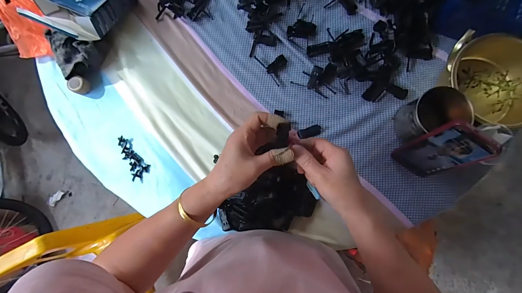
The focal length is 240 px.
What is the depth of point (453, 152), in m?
0.408
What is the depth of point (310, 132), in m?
0.497
